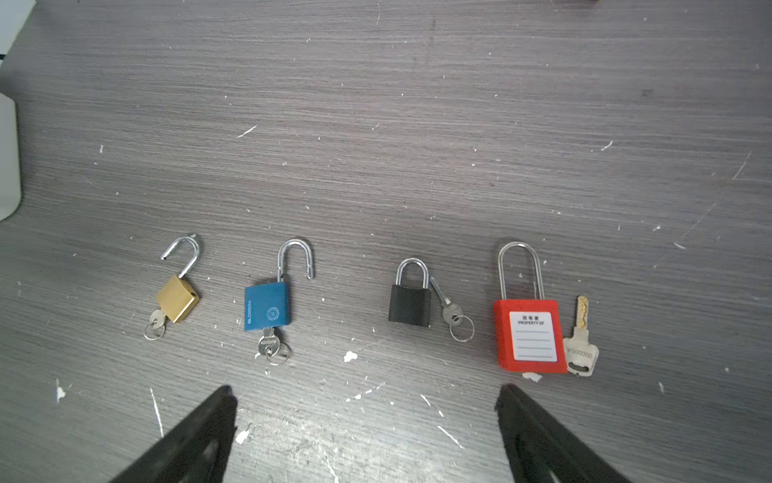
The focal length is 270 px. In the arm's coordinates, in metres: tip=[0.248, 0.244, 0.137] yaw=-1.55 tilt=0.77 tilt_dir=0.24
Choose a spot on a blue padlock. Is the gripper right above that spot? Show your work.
Blue padlock: at (266, 299)
Where the gripper would land: (399, 359)
Offset right in the image ≈ -0.108 m
Offset up in the image ≈ 0.045 m
Image right, in the arm's axes = (cos(yaw), sin(yaw)) = (cos(-1.55), sin(-1.55)) = (0.021, -1.000)
Image up, in the arm's axes = (-sin(yaw), cos(yaw)) = (1.000, 0.021)
Move = offset right * image right + offset up * image up = -0.108 * (0.021, -1.000) + 0.045 * (1.000, 0.021) = (0.043, 0.109) m
New position = tip + move = (0.248, 0.244) + (0.043, 0.109) = (0.291, 0.353) m
Length of the move = sqrt(0.043^2 + 0.109^2) = 0.117 m
Lined up (within 0.02 m)? 0.117 >= 0.02, so no
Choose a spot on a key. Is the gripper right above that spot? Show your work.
Key: at (580, 351)
Where the gripper would land: (399, 359)
Offset right in the image ≈ 0.131 m
Offset up in the image ≈ 0.007 m
Image right, in the arm's axes = (cos(yaw), sin(yaw)) = (cos(-1.55), sin(-1.55)) = (0.021, -1.000)
Image up, in the arm's axes = (-sin(yaw), cos(yaw)) = (1.000, 0.021)
Move = offset right * image right + offset up * image up = 0.131 * (0.021, -1.000) + 0.007 * (1.000, 0.021) = (0.010, -0.131) m
New position = tip + move = (0.248, 0.244) + (0.010, -0.131) = (0.258, 0.113) m
Length of the move = sqrt(0.010^2 + (-0.131)^2) = 0.131 m
Lined up (within 0.02 m)? 0.131 >= 0.02, so no
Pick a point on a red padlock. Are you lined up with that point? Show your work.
Red padlock: at (529, 334)
Where the gripper would land: (399, 359)
Offset right in the image ≈ 0.092 m
Offset up in the image ≈ 0.018 m
Image right, in the arm's axes = (cos(yaw), sin(yaw)) = (cos(-1.55), sin(-1.55)) = (0.021, -1.000)
Image up, in the arm's axes = (-sin(yaw), cos(yaw)) = (1.000, 0.021)
Move = offset right * image right + offset up * image up = 0.092 * (0.021, -1.000) + 0.018 * (1.000, 0.021) = (0.020, -0.092) m
New position = tip + move = (0.248, 0.244) + (0.020, -0.092) = (0.268, 0.152) m
Length of the move = sqrt(0.020^2 + (-0.092)^2) = 0.094 m
Lined up (within 0.02 m)? 0.094 >= 0.02, so no
